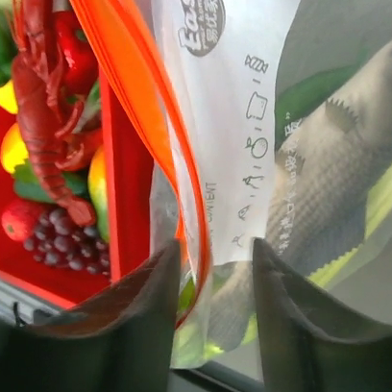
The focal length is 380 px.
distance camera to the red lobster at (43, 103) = 38.6 centimetres
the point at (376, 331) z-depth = 6.2 centimetres
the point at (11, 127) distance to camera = 54.8 centimetres
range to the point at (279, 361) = 7.5 centimetres
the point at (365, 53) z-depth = 26.9 centimetres
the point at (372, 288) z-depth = 29.3 centimetres
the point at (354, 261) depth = 30.0 centimetres
